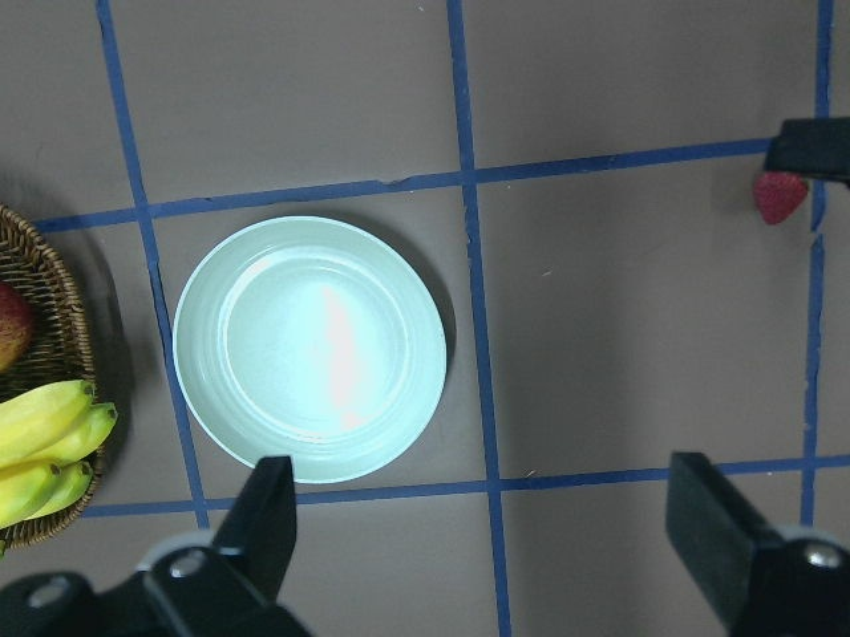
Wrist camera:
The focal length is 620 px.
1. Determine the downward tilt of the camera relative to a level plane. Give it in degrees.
77
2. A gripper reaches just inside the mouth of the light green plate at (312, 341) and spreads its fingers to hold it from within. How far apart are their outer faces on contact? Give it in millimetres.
185
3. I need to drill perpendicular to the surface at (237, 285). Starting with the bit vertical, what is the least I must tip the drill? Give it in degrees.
18
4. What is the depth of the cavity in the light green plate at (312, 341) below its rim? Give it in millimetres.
18
